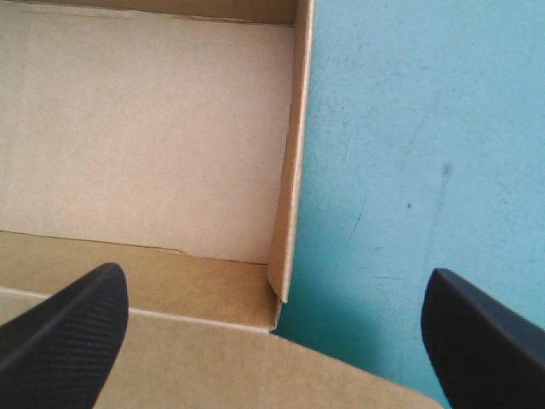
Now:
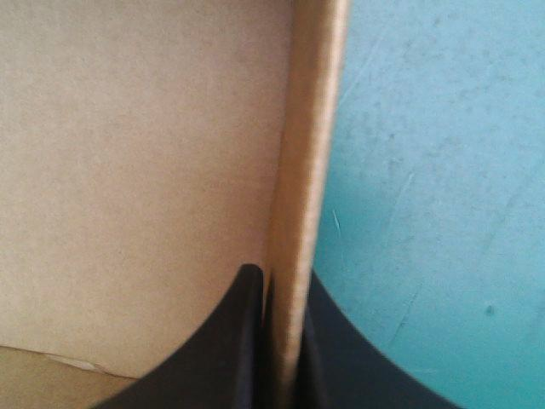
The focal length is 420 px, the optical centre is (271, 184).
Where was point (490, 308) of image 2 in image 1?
[409, 204]
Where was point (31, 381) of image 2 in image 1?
[140, 257]
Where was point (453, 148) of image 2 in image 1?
[376, 113]
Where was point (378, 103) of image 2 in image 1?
[333, 91]
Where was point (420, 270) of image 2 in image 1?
[366, 184]
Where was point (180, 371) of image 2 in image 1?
on the gripper
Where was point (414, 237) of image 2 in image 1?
[360, 164]
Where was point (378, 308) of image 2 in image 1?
[344, 209]
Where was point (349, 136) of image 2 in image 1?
[319, 110]
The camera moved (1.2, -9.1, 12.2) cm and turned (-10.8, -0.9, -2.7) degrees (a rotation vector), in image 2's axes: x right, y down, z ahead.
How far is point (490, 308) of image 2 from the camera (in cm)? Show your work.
In image 1: (409, 204)
Lens distortion: small
Without the rotation = (409, 204) rotated by (10.8, 0.9, 2.7) degrees = (418, 131)
Parallax in y = 131 - 308 = -177 px
Pixels from centre = 131 - 184 = -53 px
Depth = (focal length * move down - pixels from centre * move ahead) / parallax = (420 * (-9.1) - (-53) * 12.2) / (-177) = (-3822 - (-646.6)) / (-177) = -3175.4 / (-177) = 17.9 cm
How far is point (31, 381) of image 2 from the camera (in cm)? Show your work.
In image 1: (140, 257)
Lens distortion: small
Without the rotation = (140, 257) rotated by (10.8, 0.9, 2.7) degrees = (148, 171)
Parallax in y = 171 - 381 = -210 px
Pixels from centre = 171 - 184 = -13 px
Depth = (focal length * move down - pixels from centre * move ahead) / parallax = (420 * (-9.1) - (-13) * 12.2) / (-210) = (-3822 - (-158.6)) / (-210) = -3663.4 / (-210) = 17.4 cm
